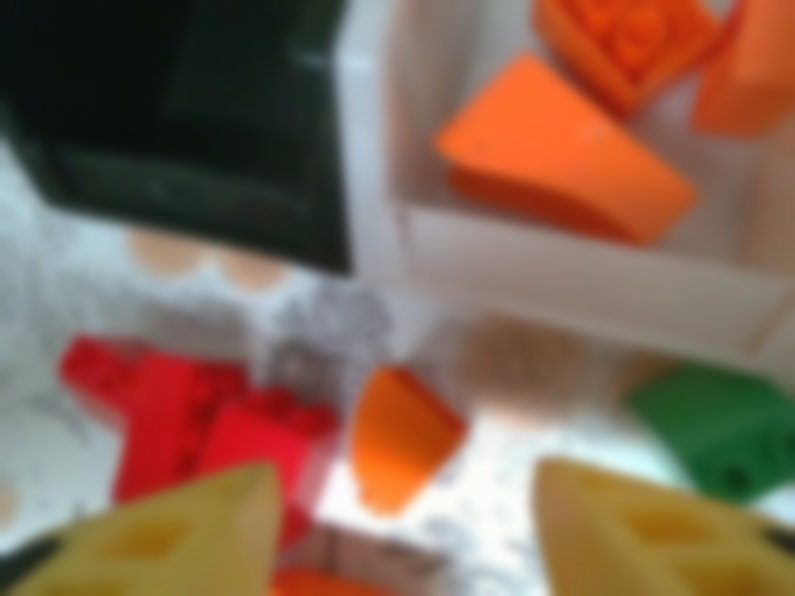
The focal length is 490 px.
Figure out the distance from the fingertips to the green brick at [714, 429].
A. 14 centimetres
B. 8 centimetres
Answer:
B.
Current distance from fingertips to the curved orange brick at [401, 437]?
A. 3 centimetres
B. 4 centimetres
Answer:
B.
